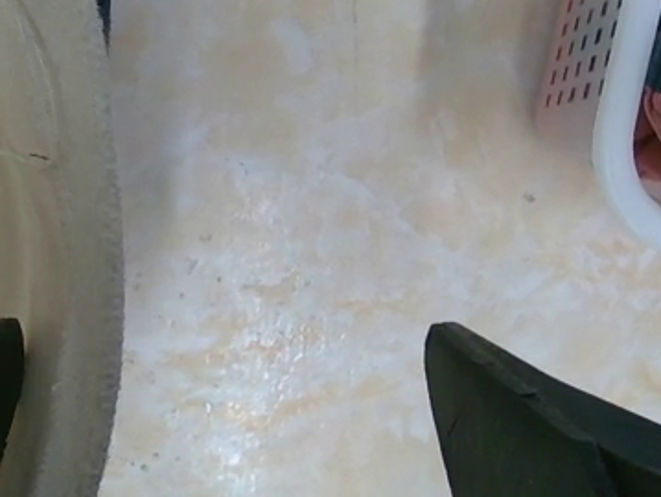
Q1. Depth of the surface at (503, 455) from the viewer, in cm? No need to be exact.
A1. 11 cm from the camera.

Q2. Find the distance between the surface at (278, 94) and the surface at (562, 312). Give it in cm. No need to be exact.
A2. 18 cm or so.

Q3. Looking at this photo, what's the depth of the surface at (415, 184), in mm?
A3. Around 340 mm.

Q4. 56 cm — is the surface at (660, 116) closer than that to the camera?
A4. yes

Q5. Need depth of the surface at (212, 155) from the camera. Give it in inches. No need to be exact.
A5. Maybe 12 in.

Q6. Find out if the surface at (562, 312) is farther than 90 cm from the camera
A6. no

